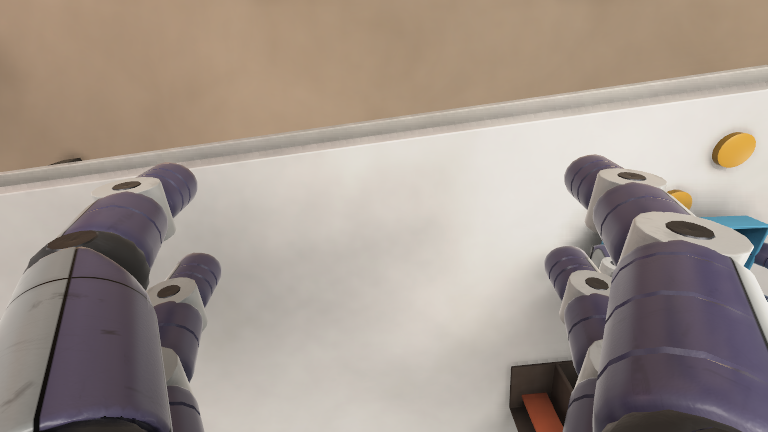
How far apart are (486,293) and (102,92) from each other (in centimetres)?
125.9

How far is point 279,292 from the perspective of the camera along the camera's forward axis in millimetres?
448

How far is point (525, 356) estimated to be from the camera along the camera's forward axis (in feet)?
1.657

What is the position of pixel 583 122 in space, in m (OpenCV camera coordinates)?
(0.211, -0.099, 0.353)

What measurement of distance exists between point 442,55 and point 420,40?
78 mm

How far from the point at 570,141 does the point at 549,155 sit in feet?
0.082

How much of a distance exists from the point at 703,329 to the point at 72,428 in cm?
11.1

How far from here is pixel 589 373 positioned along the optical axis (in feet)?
0.428

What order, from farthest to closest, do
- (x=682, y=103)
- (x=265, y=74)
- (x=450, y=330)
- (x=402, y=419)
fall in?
(x=265, y=74) → (x=402, y=419) → (x=450, y=330) → (x=682, y=103)

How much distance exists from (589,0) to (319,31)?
0.766 metres

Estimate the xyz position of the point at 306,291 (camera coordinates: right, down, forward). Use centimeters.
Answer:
(-10.4, 10.2, 44.7)

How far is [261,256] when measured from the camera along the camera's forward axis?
0.423 meters

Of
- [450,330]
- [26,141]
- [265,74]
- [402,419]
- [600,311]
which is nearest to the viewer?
[600,311]

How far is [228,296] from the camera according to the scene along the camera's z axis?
45.0 cm

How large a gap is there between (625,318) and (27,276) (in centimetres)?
14.9

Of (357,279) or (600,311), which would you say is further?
(357,279)

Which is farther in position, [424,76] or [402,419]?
[424,76]

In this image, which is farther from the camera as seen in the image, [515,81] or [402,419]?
[515,81]

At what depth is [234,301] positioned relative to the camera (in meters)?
0.454

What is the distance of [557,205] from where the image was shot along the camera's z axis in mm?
395

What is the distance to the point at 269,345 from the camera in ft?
1.609

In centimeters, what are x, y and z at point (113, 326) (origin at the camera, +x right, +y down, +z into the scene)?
(-5.8, 2.4, 7.2)

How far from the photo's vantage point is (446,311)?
46.5cm
